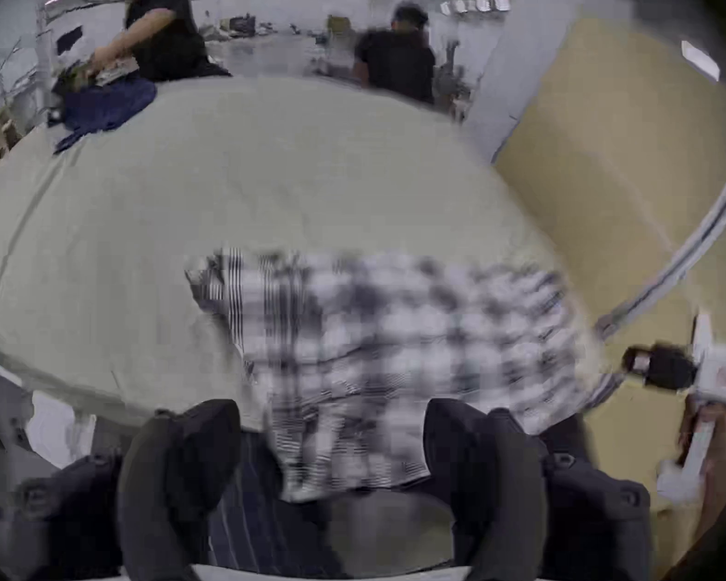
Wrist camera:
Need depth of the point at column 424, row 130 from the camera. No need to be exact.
30 in.
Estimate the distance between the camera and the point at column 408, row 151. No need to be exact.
24 in.
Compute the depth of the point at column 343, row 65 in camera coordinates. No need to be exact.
120 in.
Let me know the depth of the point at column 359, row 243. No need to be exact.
14 in.
